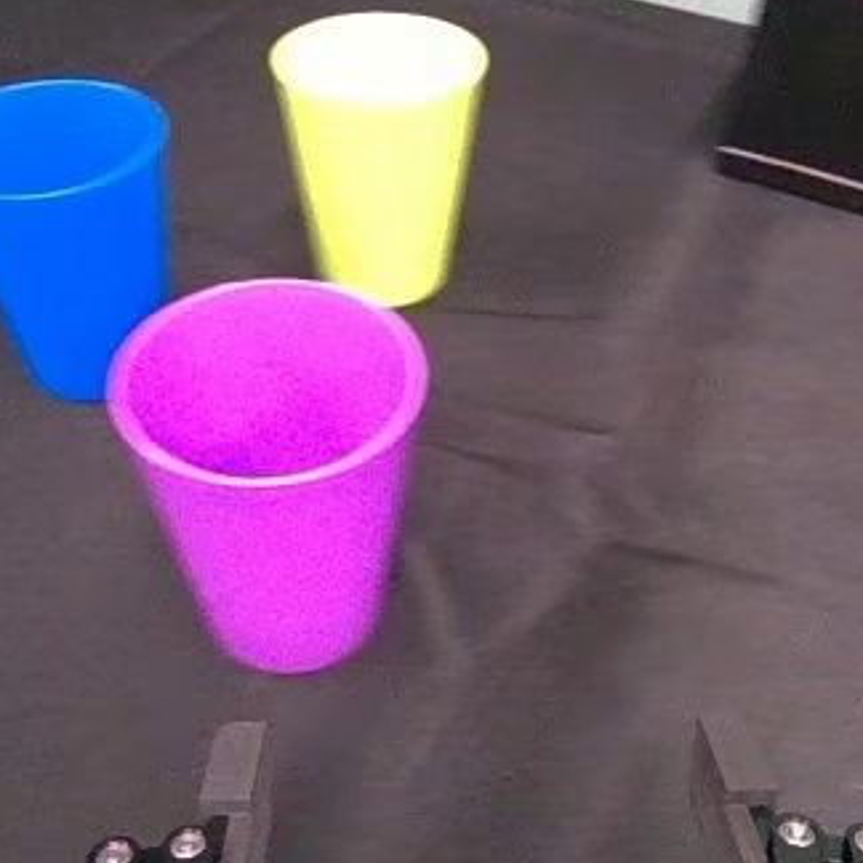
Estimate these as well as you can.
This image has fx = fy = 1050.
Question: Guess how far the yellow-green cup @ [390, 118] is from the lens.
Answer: 30.2 cm.

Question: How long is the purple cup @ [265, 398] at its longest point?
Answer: 8.8 cm.

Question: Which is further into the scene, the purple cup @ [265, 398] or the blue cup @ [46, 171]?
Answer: The blue cup.

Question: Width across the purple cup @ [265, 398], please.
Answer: 5.8 cm.

